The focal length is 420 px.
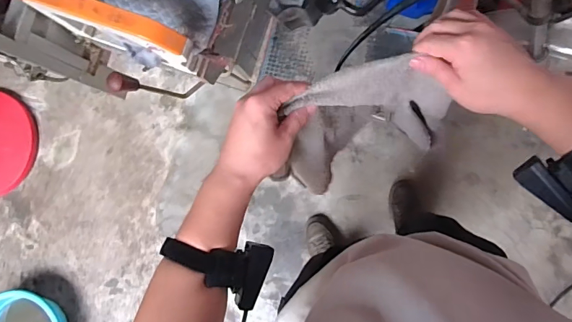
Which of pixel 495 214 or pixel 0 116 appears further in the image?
pixel 0 116

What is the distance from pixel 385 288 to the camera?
0.385 m

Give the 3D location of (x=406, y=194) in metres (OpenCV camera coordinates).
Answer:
(0.416, 0.116, 1.444)

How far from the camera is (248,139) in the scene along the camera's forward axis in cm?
43.7

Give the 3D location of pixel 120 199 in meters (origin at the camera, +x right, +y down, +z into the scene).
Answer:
(-0.640, 0.150, 1.629)

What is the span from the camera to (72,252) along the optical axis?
163.0cm

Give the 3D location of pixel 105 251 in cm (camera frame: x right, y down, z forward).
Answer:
(-70.6, 35.4, 163.8)

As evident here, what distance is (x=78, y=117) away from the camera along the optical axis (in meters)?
1.672

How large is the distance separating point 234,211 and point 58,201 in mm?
1516

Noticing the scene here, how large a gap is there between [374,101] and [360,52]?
79.8 cm

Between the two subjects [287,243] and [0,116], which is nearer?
[287,243]

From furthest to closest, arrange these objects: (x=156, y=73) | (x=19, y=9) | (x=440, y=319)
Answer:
(x=156, y=73) → (x=19, y=9) → (x=440, y=319)

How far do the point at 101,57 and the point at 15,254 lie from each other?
1.030 m

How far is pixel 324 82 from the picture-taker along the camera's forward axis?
468mm

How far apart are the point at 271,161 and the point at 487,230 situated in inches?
48.63

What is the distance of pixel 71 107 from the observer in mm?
1766

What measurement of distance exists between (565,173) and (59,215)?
1.741 metres

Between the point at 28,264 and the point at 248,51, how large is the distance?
1.232 m

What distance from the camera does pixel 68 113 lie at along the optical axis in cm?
177.2

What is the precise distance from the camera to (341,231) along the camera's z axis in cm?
146.6

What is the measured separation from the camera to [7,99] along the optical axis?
1695 mm

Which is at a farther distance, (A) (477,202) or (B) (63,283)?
(B) (63,283)

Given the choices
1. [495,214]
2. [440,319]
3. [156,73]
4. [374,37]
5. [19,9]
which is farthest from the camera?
[156,73]
